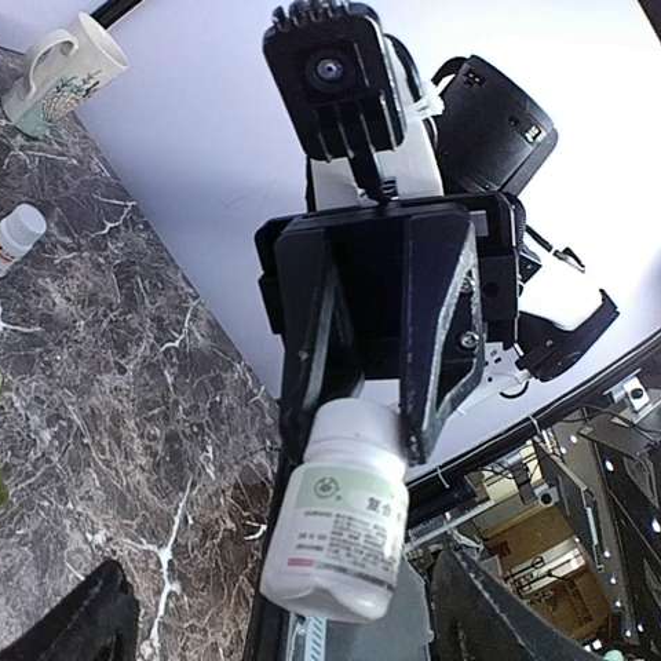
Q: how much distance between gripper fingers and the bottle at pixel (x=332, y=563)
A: I estimate 1.3 cm.
